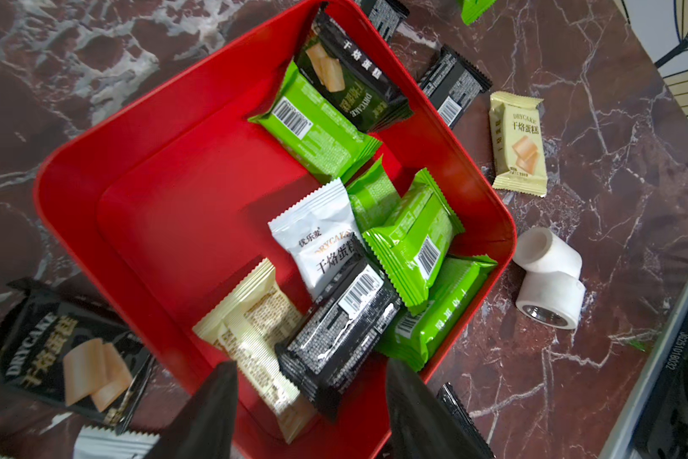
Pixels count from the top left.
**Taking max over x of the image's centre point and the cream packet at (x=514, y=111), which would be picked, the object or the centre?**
The object

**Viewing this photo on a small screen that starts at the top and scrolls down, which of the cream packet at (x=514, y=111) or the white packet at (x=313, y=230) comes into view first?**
The cream packet

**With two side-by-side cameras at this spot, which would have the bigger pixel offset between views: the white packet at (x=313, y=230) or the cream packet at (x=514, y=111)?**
The white packet

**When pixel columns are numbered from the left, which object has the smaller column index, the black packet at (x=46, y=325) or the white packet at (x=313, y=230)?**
The black packet

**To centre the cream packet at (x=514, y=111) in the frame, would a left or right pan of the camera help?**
Right

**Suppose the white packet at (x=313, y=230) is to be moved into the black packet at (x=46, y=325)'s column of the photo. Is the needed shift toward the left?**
Yes

